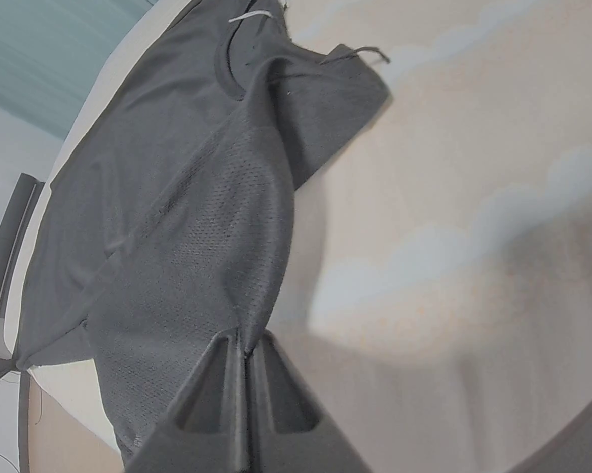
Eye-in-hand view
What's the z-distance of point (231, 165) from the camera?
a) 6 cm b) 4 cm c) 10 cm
c
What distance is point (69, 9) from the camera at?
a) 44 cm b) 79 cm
b
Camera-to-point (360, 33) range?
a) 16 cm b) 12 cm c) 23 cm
b
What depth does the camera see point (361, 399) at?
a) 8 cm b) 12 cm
a
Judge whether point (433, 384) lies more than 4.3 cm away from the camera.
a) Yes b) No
a
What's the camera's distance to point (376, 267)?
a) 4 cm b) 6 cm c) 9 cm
c
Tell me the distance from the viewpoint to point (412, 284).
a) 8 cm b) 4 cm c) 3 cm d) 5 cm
a
